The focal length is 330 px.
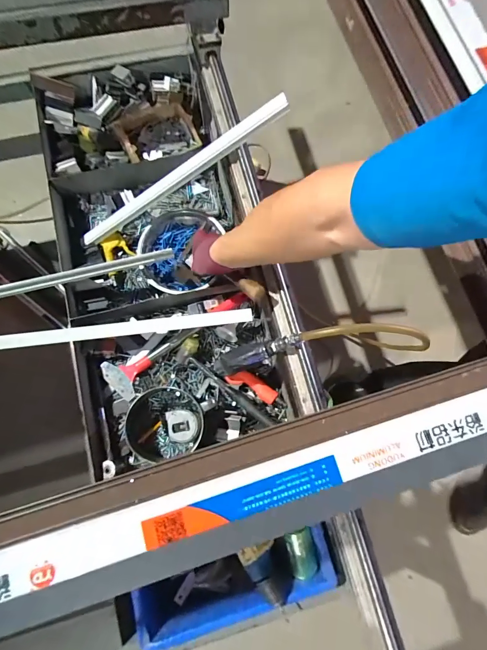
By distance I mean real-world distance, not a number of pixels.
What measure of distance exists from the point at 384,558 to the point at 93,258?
4.206 ft

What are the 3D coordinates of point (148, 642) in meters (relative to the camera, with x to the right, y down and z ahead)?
(-0.157, 0.526, 0.545)

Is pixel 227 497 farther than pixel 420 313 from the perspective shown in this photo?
No

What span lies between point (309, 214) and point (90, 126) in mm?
807

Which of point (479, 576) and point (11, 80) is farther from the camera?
point (479, 576)

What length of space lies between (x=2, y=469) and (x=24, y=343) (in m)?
0.740

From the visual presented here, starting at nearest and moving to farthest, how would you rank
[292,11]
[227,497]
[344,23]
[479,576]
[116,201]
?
[227,497] < [344,23] < [116,201] < [479,576] < [292,11]

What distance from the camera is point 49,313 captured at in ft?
4.178

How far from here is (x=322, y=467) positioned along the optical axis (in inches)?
10.31

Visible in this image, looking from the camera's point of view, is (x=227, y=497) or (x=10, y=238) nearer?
(x=227, y=497)

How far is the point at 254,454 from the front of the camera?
1.018 ft

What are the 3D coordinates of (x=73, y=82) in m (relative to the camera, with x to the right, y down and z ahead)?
(-0.445, -0.635, 0.862)

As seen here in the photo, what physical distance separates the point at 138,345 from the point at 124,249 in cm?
24.8

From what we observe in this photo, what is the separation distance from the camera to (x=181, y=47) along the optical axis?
2.775 ft

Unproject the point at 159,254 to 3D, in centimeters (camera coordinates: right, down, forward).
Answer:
(-18.2, -15.1, 71.1)

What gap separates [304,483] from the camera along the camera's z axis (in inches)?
10.17

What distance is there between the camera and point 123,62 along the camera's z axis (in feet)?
2.793

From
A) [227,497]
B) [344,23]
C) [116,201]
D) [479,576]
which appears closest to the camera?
[227,497]

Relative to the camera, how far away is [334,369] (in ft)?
4.053

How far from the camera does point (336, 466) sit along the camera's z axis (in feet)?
0.862

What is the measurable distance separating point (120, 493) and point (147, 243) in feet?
2.001

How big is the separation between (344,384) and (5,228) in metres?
1.497

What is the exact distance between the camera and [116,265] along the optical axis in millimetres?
702
